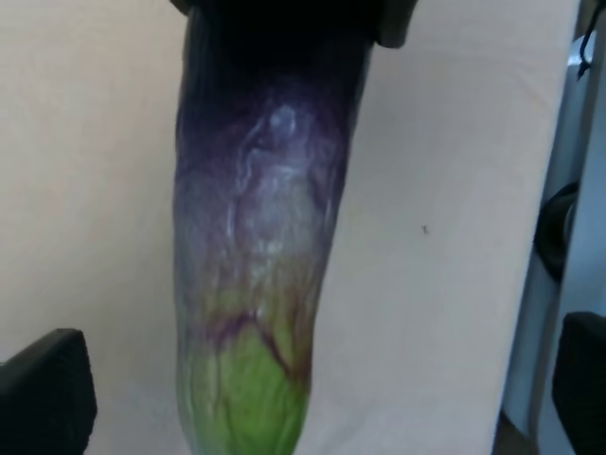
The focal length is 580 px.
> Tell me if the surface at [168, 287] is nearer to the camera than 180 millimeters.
nope
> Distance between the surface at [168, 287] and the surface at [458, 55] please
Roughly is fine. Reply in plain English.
The distance of the surface at [168, 287] from the surface at [458, 55] is about 217 millimeters.
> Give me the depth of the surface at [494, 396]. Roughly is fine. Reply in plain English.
Looking through the camera, the surface at [494, 396] is about 324 millimeters away.
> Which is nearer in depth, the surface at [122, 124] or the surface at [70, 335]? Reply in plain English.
When the surface at [122, 124] and the surface at [70, 335] are compared by distance to the camera, the closer is the surface at [70, 335].
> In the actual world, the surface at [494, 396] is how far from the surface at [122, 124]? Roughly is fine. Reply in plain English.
The estimated distance from the surface at [122, 124] to the surface at [494, 396] is 269 millimeters.
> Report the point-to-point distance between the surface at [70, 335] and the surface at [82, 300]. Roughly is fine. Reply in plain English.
Straight-line distance, the surface at [70, 335] to the surface at [82, 300]: 256 millimeters.
